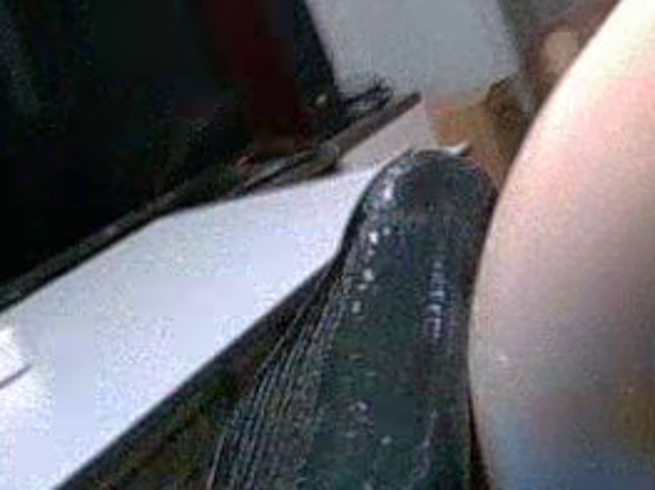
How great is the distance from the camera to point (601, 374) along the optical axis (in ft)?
0.189

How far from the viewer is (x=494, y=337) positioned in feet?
0.206

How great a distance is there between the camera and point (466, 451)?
0.062 meters

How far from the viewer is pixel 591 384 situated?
0.058 meters

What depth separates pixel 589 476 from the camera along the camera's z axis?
6.0 cm
